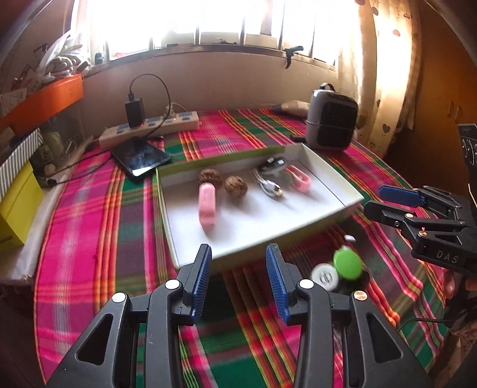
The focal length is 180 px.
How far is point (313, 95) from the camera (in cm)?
29.8
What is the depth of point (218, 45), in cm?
39.9
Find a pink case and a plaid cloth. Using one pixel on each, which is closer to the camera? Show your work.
Pink case: at (206, 189), depth: about 21.1 cm
Plaid cloth: at (105, 245), depth: about 17.3 cm
Depths: 17.3 < 21.1
Answer: plaid cloth
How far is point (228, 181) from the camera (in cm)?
23.1
